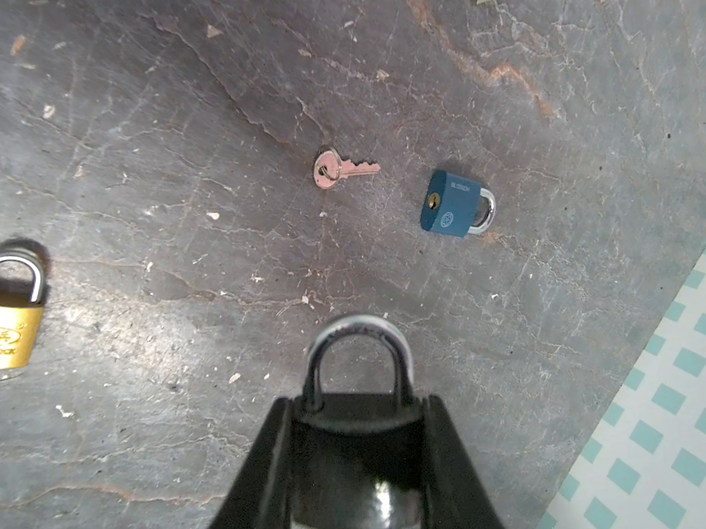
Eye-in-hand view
Input: In Hebrew reading order, which of the copper-coloured key seen at (342, 168) or the blue padlock seen at (454, 205) would be read first?
[A] the blue padlock
[B] the copper-coloured key
Output: [A] the blue padlock
Input: After a horizontal mirror of the image, is the blue padlock seen at (454, 205) found to the right or left of the copper-coloured key seen at (342, 168)?
[A] right
[B] left
Output: [B] left
Input: Which has less clearance from the photo's top edge, the black padlock seen at (358, 444) or the copper-coloured key seen at (342, 168)?
[A] the copper-coloured key
[B] the black padlock
Output: [A] the copper-coloured key
